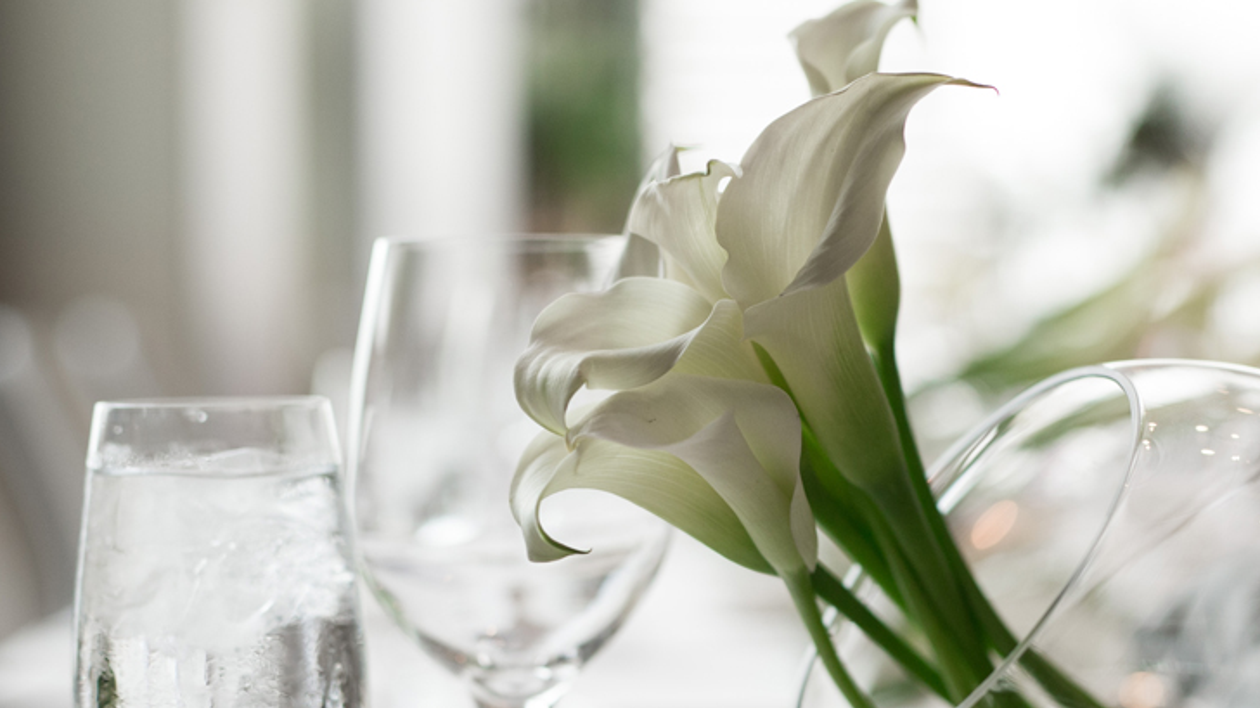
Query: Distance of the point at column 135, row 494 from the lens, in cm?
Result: 69.0 cm
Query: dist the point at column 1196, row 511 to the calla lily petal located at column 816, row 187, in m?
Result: 0.136 m
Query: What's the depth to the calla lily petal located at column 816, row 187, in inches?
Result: 22.9 in
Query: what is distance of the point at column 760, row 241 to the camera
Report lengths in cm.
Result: 59.1 cm
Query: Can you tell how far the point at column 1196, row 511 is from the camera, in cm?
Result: 61.8 cm
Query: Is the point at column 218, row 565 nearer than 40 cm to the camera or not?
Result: No
